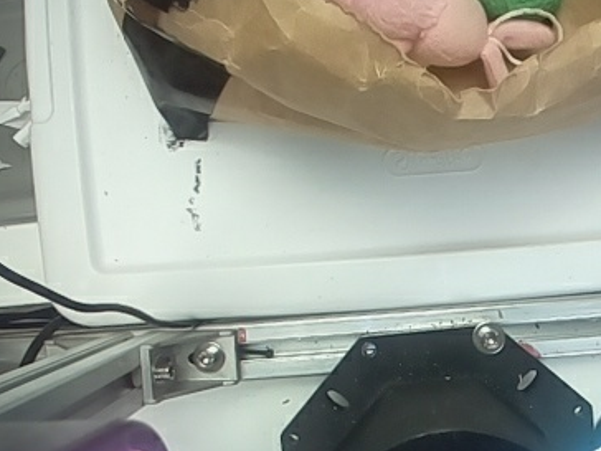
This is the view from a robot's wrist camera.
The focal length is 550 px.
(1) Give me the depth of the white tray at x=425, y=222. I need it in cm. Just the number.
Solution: 29.3
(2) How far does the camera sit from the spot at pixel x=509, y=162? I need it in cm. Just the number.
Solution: 28.4
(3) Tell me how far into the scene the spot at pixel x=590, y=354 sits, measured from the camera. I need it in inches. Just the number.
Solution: 11.0
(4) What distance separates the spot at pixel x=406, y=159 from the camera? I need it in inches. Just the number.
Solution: 11.6
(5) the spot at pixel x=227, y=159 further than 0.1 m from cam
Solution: Yep.
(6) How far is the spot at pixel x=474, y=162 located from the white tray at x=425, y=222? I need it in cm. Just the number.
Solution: 4.1
